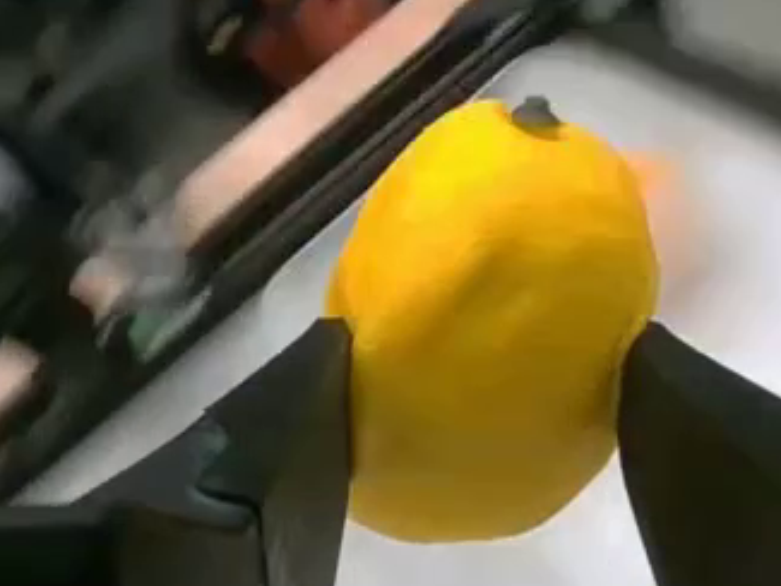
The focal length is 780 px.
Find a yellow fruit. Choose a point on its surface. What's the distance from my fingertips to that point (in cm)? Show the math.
Where the fingertips would meet: at (494, 346), depth ≈ 10.9 cm
Yellow fruit: at (493, 284), depth ≈ 9.3 cm
Forward = object depth − fingertip depth = 9.3 − 10.9 = -1.6 cm
Right of the fingertips ≈ -0.2 cm
Down from the fingertips ≈ -1.0 cm
Straight-line distance = √(forward² + right² + down²) = √((-1.6)² + (-0.2)² + (-1.0)²) = 1.9 cm
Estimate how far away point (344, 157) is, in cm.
53.0
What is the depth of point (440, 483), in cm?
10.5
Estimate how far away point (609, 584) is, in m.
0.276
